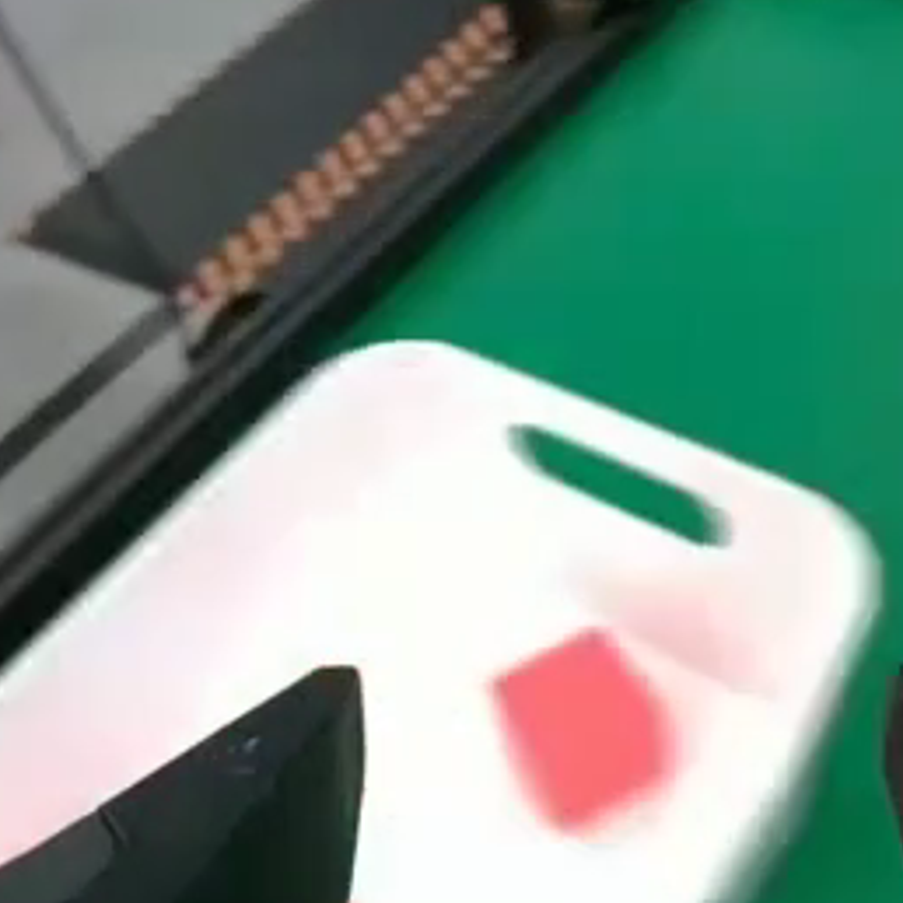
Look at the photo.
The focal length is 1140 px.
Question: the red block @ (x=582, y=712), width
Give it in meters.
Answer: about 0.036 m

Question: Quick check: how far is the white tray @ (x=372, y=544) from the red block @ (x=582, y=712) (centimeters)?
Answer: about 7.3 cm

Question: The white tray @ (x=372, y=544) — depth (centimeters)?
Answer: about 29.5 cm

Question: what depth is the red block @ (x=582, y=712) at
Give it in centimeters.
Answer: about 26.2 cm

